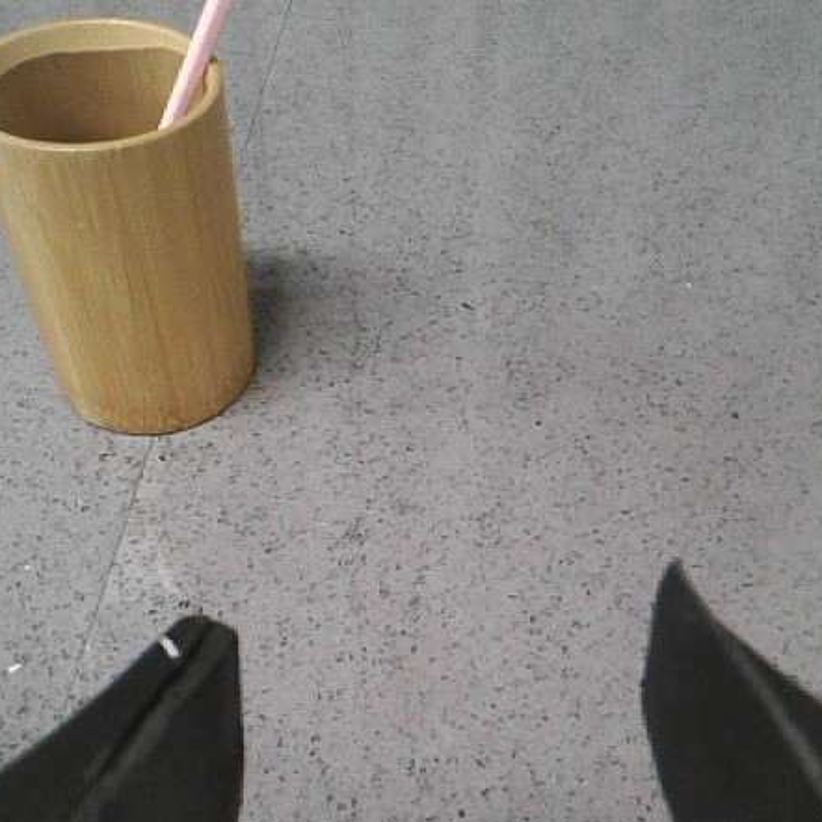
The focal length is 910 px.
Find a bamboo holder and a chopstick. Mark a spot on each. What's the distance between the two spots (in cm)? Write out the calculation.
Bamboo holder: pixel (119, 224), depth ≈ 28.8 cm
Chopstick: pixel (198, 62), depth ≈ 29.9 cm
Gap across the image ≈ 5.9 cm
Depth gap = 29.9 - 28.8 = 1.1 cm
Distance = √(gap across the image² + depth gap²) = √(5.9² + 1.1²) = 6.0 cm
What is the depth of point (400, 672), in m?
0.306
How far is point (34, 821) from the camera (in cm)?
7.1
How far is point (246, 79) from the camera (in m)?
0.542
